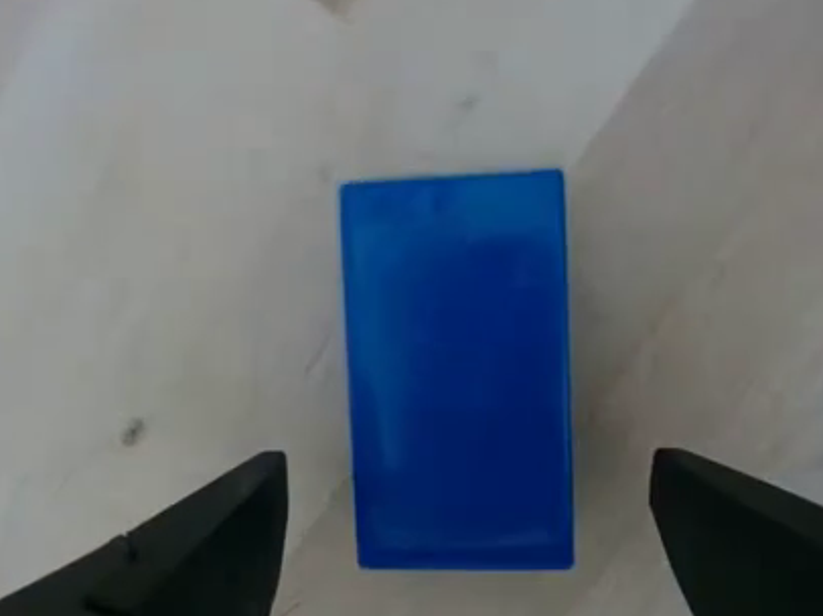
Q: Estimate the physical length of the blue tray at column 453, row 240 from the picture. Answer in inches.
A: I'd say 2.4 in.
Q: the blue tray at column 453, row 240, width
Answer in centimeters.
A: About 3.3 cm, judging by the image.
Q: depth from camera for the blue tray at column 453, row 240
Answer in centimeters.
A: 9.9 cm.
